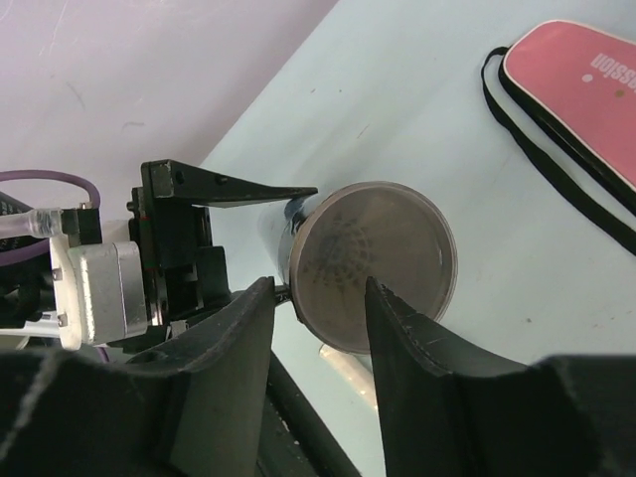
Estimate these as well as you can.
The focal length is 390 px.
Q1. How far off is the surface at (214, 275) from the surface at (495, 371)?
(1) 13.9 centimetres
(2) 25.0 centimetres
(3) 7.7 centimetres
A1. 2

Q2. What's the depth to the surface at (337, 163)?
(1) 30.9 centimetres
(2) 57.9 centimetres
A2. 2

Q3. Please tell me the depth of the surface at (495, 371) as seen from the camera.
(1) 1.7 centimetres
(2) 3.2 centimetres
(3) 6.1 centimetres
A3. 3

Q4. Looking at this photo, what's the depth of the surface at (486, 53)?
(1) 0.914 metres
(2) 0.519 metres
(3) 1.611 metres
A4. 2

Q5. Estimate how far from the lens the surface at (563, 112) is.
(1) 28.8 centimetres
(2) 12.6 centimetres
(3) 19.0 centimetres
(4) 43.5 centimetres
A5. 4

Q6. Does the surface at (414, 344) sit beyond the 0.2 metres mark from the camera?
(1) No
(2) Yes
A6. 1

